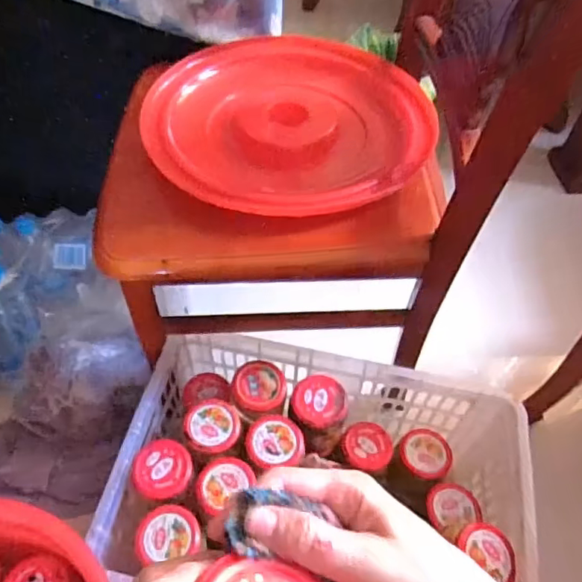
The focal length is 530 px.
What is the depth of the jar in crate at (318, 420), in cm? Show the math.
Endpoints: (320, 373), (320, 456)
Actual size ≈ 11.3 cm
Size in the image = 456 − 373 = 83 px
Distance from the camera = focal length × actual size ÷ size in the image = 530 × 11.3 ÷ 83 = 72.2 cm
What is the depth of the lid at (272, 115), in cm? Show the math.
Endpoints: (139, 126), (439, 126)
Actual size ≈ 40.2 cm
Size in the image = 439 − 139 = 300 px
Distance from the camera = focal length × actual size ÷ size in the image = 530 × 40.2 ÷ 300 = 71.0 cm
